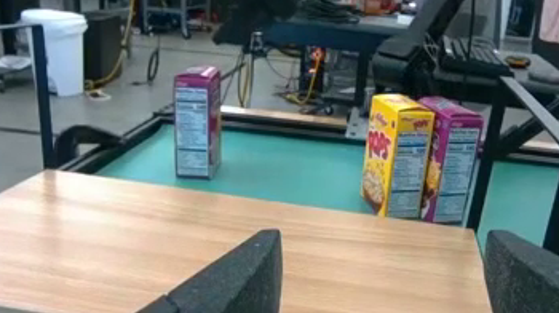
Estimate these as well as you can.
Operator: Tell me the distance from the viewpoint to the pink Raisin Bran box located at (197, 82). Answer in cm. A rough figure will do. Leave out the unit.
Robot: 56
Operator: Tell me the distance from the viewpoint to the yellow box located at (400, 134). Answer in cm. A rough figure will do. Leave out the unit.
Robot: 50
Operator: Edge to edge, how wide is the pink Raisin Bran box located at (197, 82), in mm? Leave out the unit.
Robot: 49
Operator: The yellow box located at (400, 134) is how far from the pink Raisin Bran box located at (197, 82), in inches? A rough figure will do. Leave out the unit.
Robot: 9
